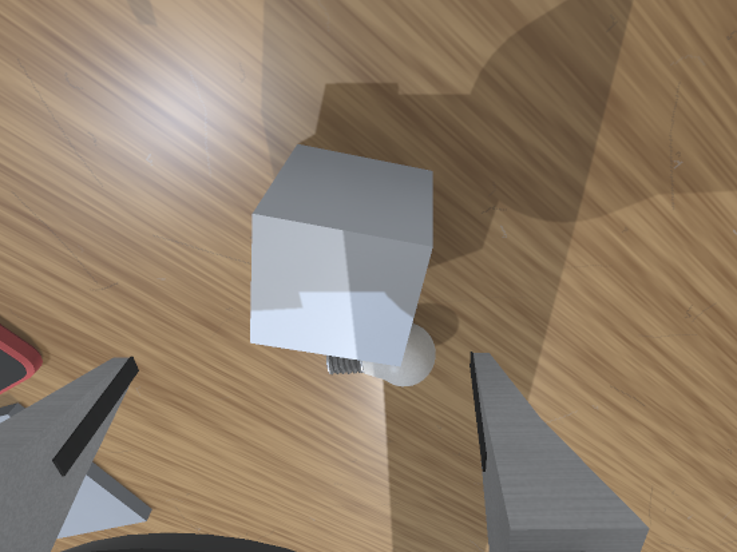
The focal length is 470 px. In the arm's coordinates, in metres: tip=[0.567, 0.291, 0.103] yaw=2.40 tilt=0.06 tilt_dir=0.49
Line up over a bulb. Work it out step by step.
Bulb: pixel (399, 376)
Going straight down, the gripper lands at: (314, 323)
Gap right in the picture ~ 0.021 m
Gap up in the picture ~ -0.046 m
Picture right, in the arm's axes = (cos(yaw), sin(yaw)) = (cos(2.40), sin(2.40)) = (-0.737, 0.675)
Picture up, in the arm's axes = (-sin(yaw), cos(yaw)) = (-0.675, -0.737)
Move = gap right * picture right + gap up * picture up = 0.021 * (-0.737, 0.675) + (-0.046) * (-0.675, -0.737) = (0.016, 0.048) m
Target = tip + move = (0.567, 0.291) + (0.016, 0.048) = (0.583, 0.339) m
Distance to move = sqrt(0.016**2 + 0.048**2) = 0.051 m
Lined up before the move (within 0.02 m)? 0.051 >= 0.02, so no
